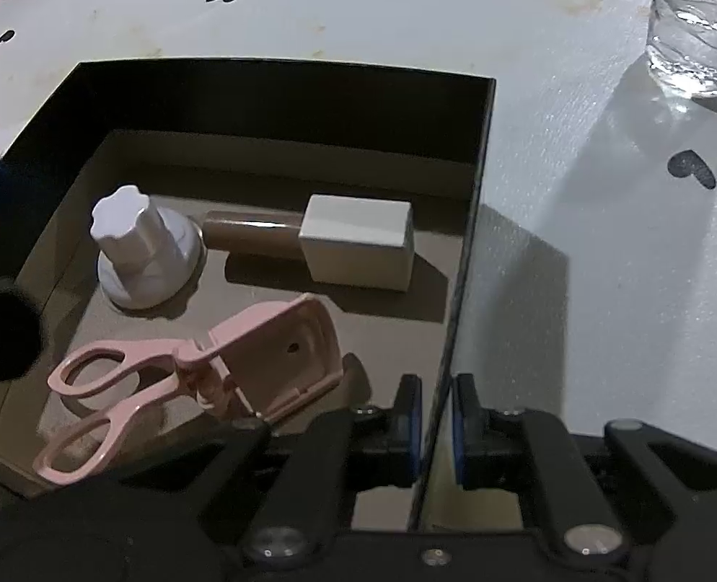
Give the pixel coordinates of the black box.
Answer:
(480, 158)

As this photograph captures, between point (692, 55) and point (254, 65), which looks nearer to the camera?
point (254, 65)

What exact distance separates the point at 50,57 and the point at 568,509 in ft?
1.524

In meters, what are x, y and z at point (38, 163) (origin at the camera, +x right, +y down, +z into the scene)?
(-0.147, -0.053, 0.206)

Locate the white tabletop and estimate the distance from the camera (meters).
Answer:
[682,273], 0.197 meters

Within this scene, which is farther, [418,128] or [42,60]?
[42,60]

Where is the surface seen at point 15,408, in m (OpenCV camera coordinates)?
(-0.155, 0.054, 0.200)

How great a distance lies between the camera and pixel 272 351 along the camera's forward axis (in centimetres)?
17.2

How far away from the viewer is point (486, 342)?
0.195m

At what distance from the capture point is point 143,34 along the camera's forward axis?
0.348 m

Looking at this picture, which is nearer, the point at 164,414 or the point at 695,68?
the point at 164,414

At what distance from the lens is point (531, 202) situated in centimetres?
22.6

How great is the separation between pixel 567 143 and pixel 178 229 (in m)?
0.187

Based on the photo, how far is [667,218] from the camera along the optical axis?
0.213 meters

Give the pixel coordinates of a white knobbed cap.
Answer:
(141, 252)

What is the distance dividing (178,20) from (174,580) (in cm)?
39.6

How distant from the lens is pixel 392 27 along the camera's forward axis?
0.311m

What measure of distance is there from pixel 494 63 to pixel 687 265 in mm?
160

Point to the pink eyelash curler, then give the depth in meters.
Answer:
(198, 374), 0.164 meters

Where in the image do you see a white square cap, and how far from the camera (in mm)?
[321,241], 190 mm

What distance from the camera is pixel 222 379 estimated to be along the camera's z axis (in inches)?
6.48

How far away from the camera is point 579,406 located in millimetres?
177
